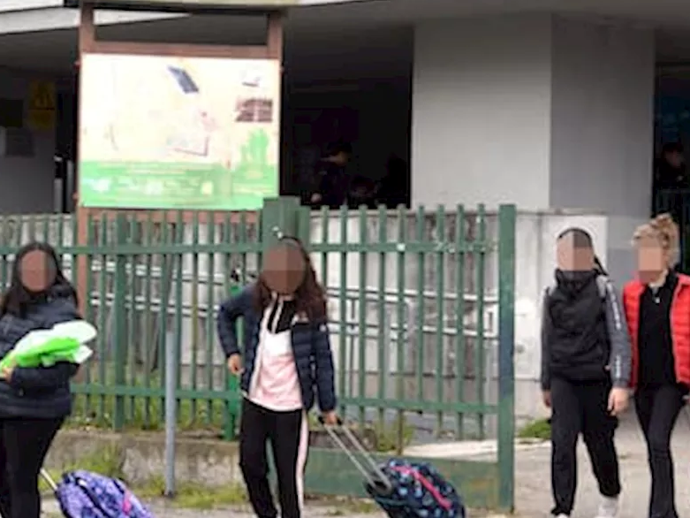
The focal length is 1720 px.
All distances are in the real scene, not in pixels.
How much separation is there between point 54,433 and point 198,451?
253 cm

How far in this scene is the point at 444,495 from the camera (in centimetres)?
922

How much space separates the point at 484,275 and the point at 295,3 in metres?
3.39

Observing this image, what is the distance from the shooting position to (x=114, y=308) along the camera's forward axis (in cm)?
1152

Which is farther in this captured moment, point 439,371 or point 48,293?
point 439,371

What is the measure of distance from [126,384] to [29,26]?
7.75 m

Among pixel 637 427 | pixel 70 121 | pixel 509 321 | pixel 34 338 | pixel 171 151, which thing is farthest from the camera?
pixel 70 121

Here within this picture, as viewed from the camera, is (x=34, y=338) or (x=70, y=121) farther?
(x=70, y=121)

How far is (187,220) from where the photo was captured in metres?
11.8

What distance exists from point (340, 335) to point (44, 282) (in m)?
2.84

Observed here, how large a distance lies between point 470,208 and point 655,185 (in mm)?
4146

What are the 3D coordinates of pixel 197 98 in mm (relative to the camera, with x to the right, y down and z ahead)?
(-1061, -1154, 12430)

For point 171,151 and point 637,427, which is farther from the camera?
point 637,427

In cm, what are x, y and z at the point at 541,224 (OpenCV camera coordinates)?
(166, -30, 1454)

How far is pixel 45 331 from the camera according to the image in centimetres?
825

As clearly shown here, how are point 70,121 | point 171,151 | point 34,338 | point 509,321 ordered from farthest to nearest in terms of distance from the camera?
1. point 70,121
2. point 171,151
3. point 509,321
4. point 34,338

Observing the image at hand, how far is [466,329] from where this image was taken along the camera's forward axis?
10234 mm

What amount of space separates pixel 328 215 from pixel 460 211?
3.55ft

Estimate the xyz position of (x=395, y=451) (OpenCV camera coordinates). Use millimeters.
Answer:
(306, 1170, 10446)

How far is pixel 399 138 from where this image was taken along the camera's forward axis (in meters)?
24.5

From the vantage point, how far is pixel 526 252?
14624 millimetres

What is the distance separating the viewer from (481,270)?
400 inches

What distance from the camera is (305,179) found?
2513 cm
